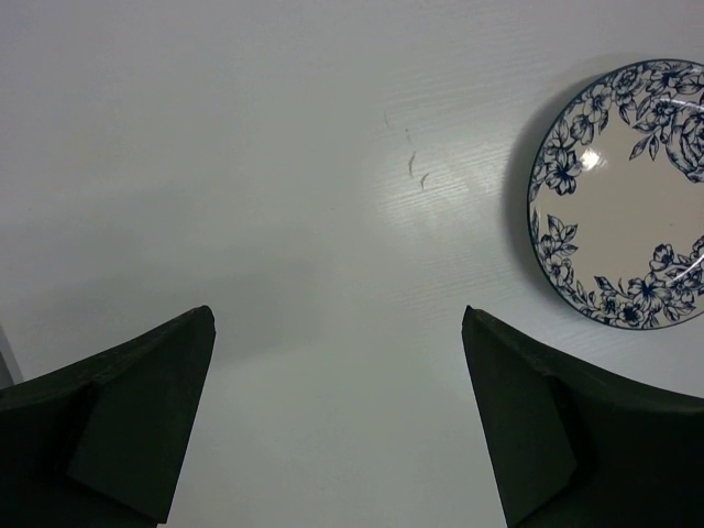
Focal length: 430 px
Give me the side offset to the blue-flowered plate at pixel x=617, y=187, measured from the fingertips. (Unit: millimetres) right by 227 millimetres
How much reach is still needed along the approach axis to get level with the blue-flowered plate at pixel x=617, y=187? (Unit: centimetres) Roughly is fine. 20 centimetres
